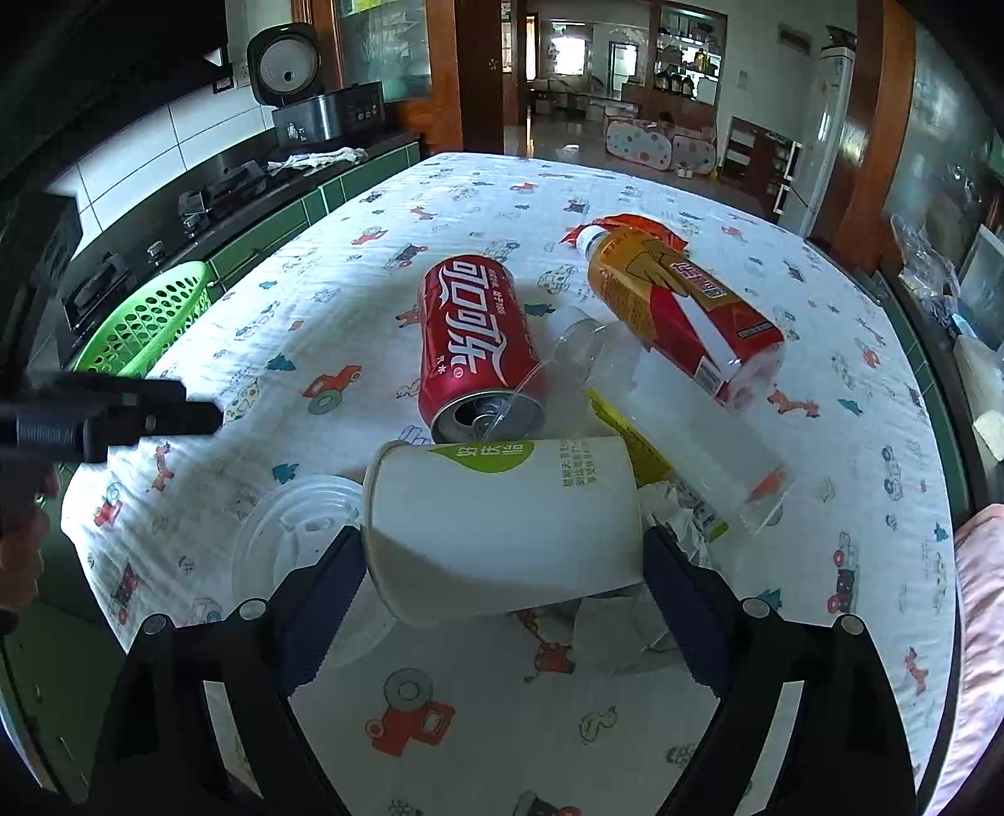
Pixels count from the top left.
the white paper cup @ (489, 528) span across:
2in
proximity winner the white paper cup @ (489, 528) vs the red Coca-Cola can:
the white paper cup
